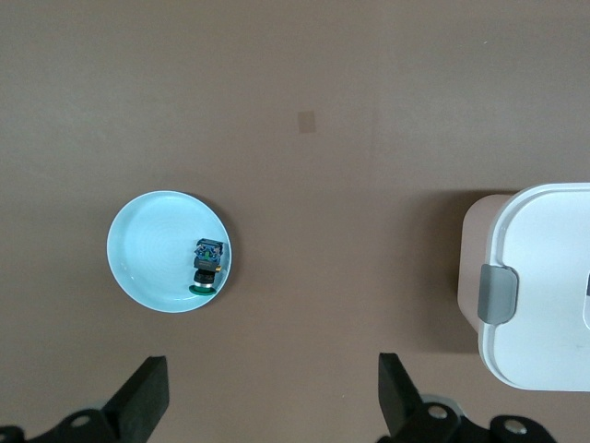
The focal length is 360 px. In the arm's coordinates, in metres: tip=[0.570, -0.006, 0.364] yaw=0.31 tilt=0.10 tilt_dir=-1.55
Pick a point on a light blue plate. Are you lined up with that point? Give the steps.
Light blue plate: at (157, 231)
Spot straight below the gripper: (298, 220)
Error right in the image ~ -0.214 m
Error up in the image ~ -0.011 m
Image right, in the arm's axes = (cos(yaw), sin(yaw)) = (cos(0.31), sin(0.31)) = (0.952, 0.305)
Image up, in the arm's axes = (-sin(yaw), cos(yaw)) = (-0.305, 0.952)
Move = error right * image right + error up * image up = -0.214 * (0.952, 0.305) + (-0.011) * (-0.305, 0.952) = (-0.200, -0.076) m
Goal = tip + move = (0.570, -0.006) + (-0.200, -0.076) = (0.370, -0.082) m
Distance to move = sqrt((-0.200)**2 + (-0.076)**2) = 0.214 m
Lined up (within 0.02 m)? 0.214 >= 0.02, so no
